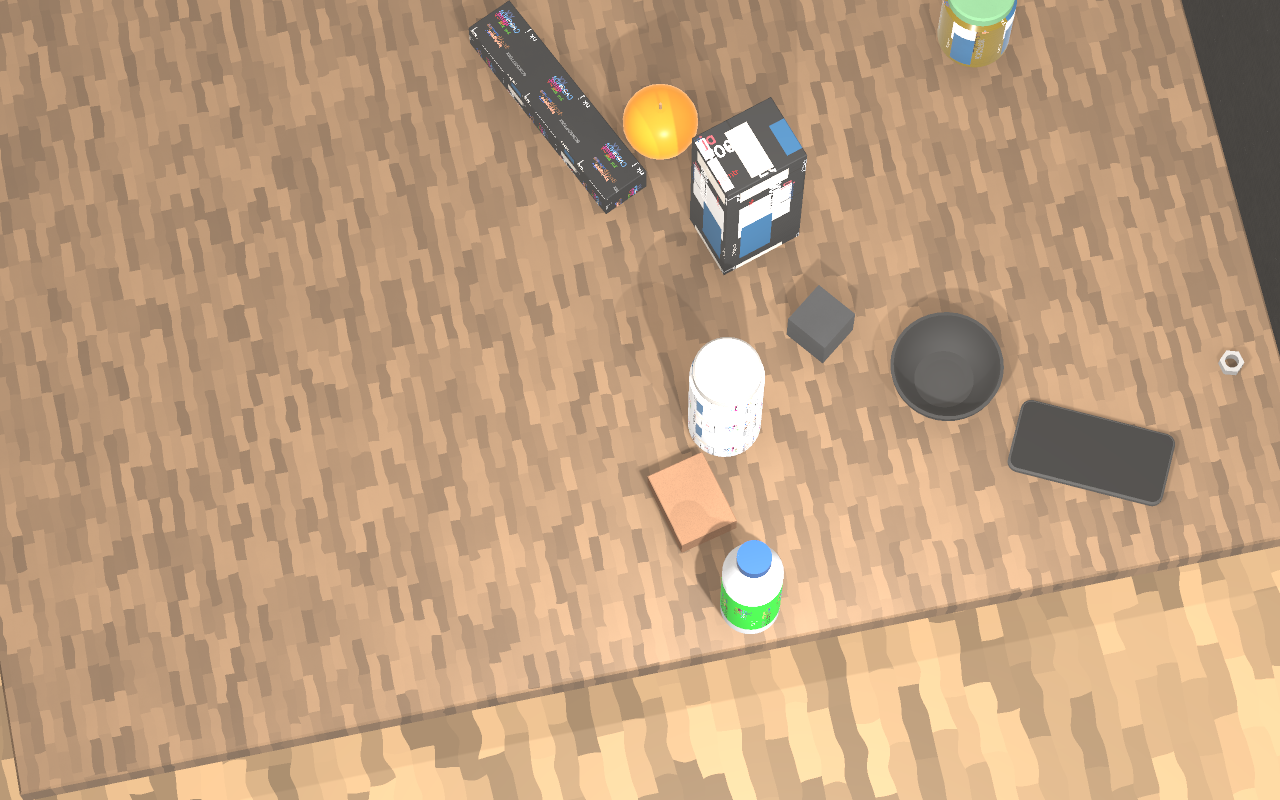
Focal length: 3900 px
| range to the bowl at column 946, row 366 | 3.5 m. |
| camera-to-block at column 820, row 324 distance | 3.5 m. |
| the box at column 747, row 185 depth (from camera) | 3.4 m. |
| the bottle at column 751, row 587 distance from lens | 3.3 m. |
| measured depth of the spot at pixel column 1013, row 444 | 3.5 m. |
